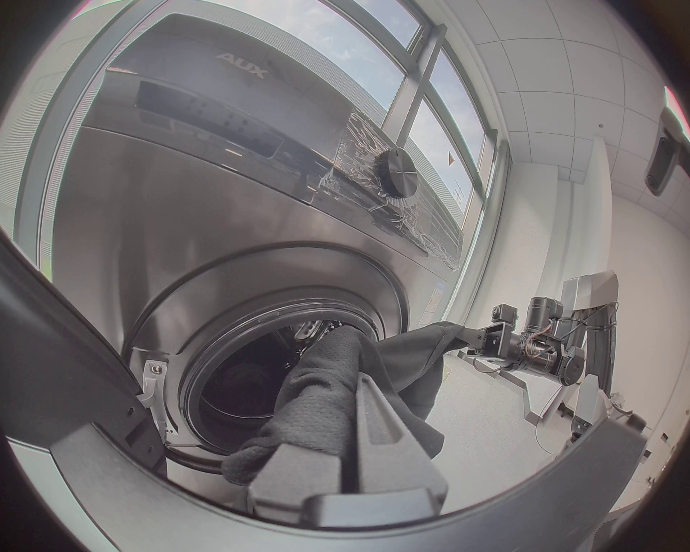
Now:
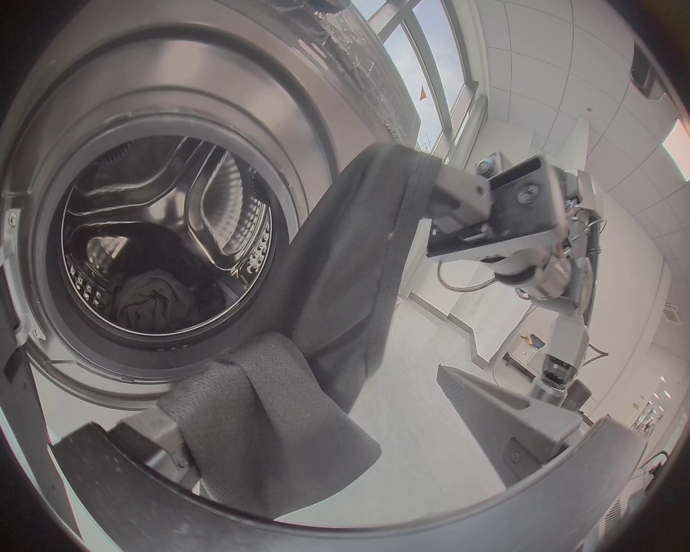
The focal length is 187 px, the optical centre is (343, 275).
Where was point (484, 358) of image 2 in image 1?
[537, 414]
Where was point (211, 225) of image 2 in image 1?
hidden
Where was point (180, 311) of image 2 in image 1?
[270, 394]
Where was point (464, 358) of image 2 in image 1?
[517, 416]
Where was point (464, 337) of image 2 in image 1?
[517, 393]
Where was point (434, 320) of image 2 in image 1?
[486, 379]
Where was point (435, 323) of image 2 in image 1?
[486, 382]
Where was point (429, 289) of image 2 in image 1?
hidden
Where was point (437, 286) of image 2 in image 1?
hidden
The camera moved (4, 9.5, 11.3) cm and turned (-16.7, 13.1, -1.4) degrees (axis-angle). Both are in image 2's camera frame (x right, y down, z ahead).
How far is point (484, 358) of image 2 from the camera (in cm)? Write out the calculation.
Same point in image 1: (537, 414)
Lens distortion: too large to triangulate
Depth: about 140.6 cm
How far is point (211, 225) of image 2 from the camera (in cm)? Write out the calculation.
Same point in image 1: hidden, so can't triangulate
Depth: about 39.7 cm
